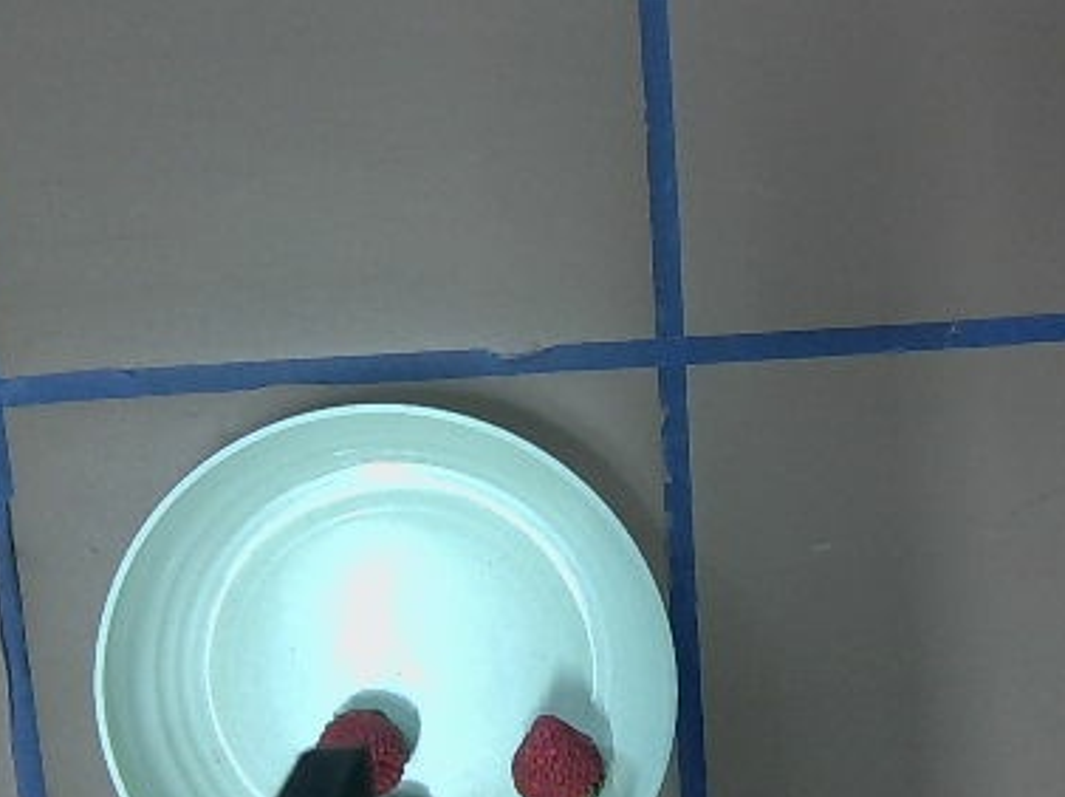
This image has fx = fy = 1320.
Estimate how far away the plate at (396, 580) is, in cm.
44.4
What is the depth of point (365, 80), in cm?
44.5
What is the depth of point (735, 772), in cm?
48.3
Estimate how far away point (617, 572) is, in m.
0.45
